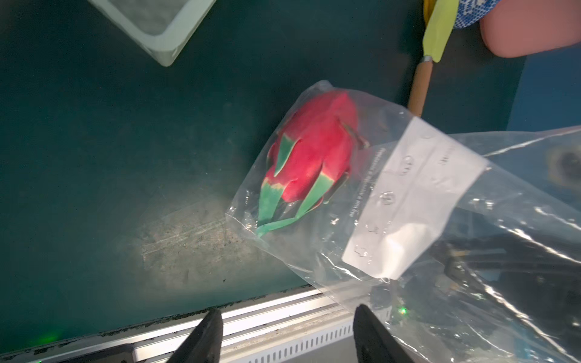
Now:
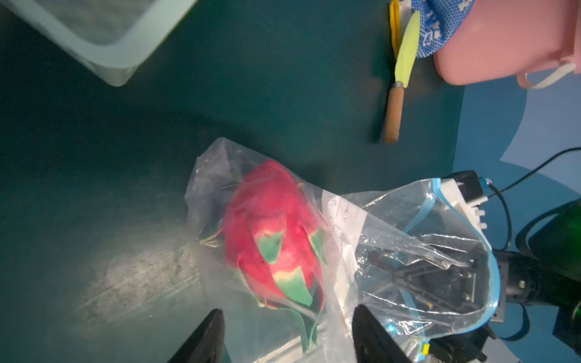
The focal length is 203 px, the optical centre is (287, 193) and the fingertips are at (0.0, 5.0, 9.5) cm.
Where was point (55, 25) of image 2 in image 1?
[127, 23]
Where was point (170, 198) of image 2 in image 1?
[202, 155]
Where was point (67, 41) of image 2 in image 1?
[134, 34]
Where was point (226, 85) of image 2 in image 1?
[249, 64]
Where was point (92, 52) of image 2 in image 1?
[149, 41]
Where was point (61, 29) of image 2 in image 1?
[130, 26]
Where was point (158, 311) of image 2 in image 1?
[189, 243]
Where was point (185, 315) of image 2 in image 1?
[209, 250]
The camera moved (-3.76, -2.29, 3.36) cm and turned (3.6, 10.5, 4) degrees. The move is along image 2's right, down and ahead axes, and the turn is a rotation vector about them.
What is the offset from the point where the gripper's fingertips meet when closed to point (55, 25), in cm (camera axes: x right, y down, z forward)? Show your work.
In image 1: (127, 23)
Lens distortion: small
With the camera's turn undone = (127, 23) rotated by (-3.6, -10.5, -4) degrees = (54, 29)
Shift in y = 29 - 25 = 4 px, too small to triangulate
Estimated depth ≈ 8.8 cm
Right of the camera ≈ -10.0 cm
Down from the camera ≈ -6.9 cm
Offset = (right, down, depth) - fingertips = (-10.0, -6.9, 8.8) - (0.0, 5.0, 9.5) = (-10.0, -11.9, -0.7) cm
Between the fingers? no
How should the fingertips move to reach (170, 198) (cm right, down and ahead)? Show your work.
In image 1: (202, 155)
Lens distortion: small, but non-square pixels can throw off triangulation
Estimated depth ≈ 18.6 cm
Right of the camera = (x - centre x) * depth / focal length = (170 - 287) * 18.6 / 203 = -10.7 cm
Down from the camera = (y - centre y) * depth / focal length = (198 - 193) * 18.6 / 203 = 0.5 cm
Offset = (right, down, depth) - fingertips = (-10.7, 0.5, 18.6) - (0.0, 5.0, 9.5) = (-10.7, -4.5, 9.1) cm
Between the fingers? no
